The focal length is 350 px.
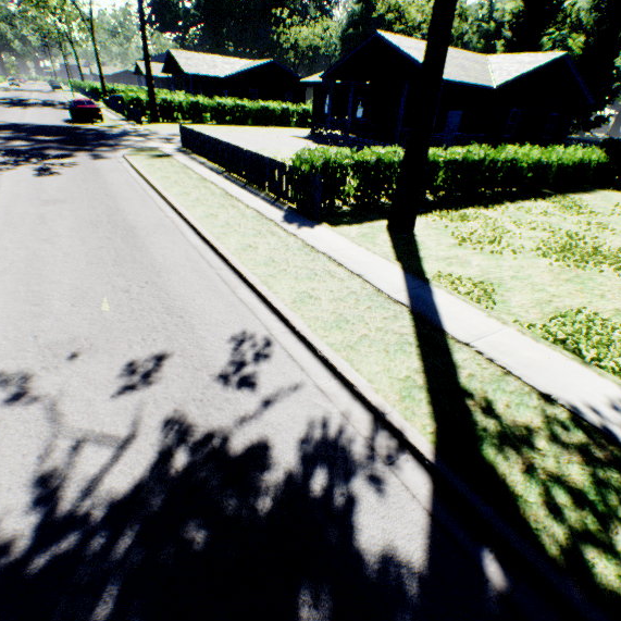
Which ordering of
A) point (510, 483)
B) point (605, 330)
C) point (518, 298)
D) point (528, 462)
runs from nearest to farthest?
point (510, 483)
point (528, 462)
point (605, 330)
point (518, 298)

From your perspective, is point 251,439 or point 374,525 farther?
point 251,439

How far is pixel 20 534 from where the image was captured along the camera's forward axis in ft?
9.34

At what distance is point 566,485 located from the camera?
337 cm

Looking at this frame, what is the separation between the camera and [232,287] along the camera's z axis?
6.71 m

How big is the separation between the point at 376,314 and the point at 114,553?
180 inches

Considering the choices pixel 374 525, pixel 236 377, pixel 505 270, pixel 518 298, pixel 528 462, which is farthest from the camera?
pixel 505 270

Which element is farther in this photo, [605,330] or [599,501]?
[605,330]

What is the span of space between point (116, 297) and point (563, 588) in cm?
679

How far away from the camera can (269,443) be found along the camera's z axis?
12.3 feet

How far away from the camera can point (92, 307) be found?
19.0 feet

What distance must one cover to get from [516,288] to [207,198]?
9492 millimetres

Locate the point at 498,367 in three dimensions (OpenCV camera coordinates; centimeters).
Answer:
(271, 82, 493)

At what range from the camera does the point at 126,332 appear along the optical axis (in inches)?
208

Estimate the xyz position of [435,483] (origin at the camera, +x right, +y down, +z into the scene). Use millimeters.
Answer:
(1262, 1743, 3449)

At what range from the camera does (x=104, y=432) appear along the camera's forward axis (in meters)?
3.73

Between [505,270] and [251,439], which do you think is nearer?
[251,439]

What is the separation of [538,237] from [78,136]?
26240mm

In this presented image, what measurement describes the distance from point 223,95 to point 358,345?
50.2 m

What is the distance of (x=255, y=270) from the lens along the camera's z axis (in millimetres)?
7164

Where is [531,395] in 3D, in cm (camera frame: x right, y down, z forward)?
(289, 111, 446)

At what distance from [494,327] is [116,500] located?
5.74 meters

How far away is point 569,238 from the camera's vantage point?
35.5ft
